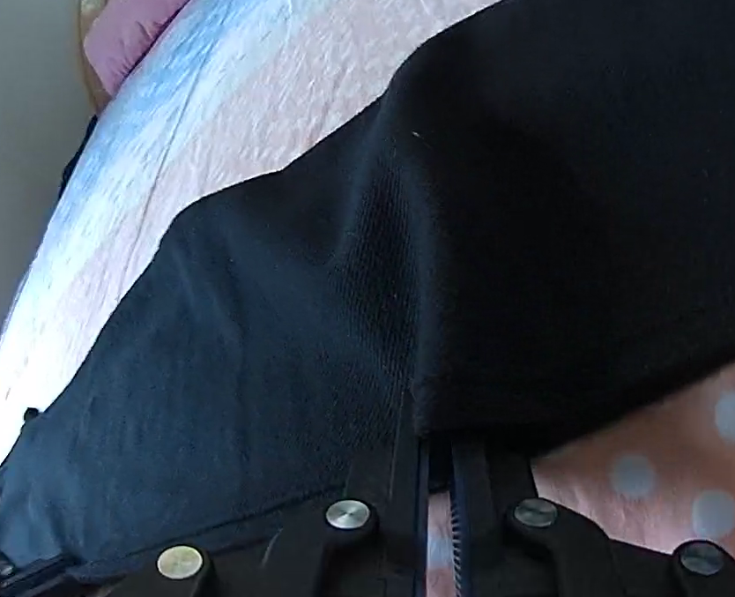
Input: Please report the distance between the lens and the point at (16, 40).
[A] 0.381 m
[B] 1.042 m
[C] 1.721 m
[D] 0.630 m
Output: [C] 1.721 m
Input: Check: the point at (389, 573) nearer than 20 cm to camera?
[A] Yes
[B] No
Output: [A] Yes
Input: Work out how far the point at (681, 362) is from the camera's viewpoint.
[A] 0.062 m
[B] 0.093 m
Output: [B] 0.093 m
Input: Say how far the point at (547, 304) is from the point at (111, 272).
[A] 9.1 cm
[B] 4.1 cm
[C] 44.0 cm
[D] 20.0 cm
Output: [C] 44.0 cm
